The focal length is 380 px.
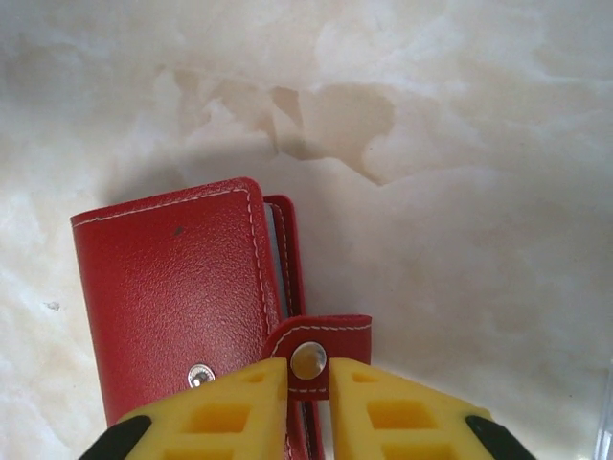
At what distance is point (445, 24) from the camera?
4.24 inches

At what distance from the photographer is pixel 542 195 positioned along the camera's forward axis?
10.5 centimetres

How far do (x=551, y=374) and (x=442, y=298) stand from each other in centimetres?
3.7

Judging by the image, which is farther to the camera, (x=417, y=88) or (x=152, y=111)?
(x=152, y=111)

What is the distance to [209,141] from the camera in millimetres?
128

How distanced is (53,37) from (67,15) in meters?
0.01

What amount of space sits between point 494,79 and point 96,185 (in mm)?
139

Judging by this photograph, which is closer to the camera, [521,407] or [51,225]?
[521,407]

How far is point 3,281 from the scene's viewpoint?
0.506ft

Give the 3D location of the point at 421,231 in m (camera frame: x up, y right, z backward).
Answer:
(0.001, 0.035, -0.113)

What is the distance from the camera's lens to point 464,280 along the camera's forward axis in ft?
0.37

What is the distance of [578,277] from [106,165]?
6.23 inches

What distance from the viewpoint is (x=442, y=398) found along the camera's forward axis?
70 mm

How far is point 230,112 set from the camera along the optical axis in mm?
125

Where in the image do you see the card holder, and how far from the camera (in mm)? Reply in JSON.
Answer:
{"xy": [172, 296], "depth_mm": 107}

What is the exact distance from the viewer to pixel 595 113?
0.330 feet

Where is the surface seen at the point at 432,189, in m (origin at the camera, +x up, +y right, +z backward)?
(0.013, 0.037, -0.112)
